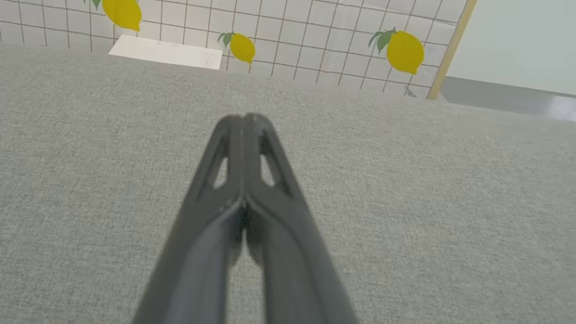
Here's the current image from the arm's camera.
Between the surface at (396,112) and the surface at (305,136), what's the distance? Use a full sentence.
The actual distance between the surface at (396,112) and the surface at (305,136) is close to 105 millimetres.
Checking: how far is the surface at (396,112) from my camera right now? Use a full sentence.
The surface at (396,112) sits 419 millimetres from the camera.
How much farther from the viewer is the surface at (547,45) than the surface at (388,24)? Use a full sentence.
The surface at (547,45) is more remote from the camera than the surface at (388,24) by 241 millimetres.
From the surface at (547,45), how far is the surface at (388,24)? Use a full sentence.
distance from the surface at (547,45) to the surface at (388,24) is roughly 479 millimetres
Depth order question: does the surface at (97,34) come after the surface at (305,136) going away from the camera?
yes
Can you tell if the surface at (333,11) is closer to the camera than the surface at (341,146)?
no
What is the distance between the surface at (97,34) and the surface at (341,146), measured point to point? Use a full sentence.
Measured point to point, the surface at (97,34) and the surface at (341,146) are 707 millimetres apart.
